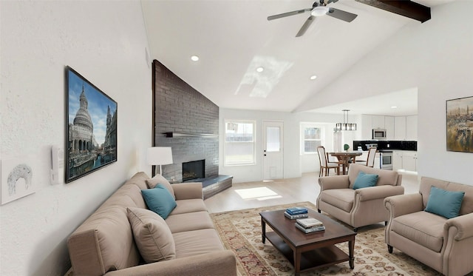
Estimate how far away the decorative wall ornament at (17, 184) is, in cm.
75.2
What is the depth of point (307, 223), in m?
2.189
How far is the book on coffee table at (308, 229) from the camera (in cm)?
212.7
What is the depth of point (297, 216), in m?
2.479
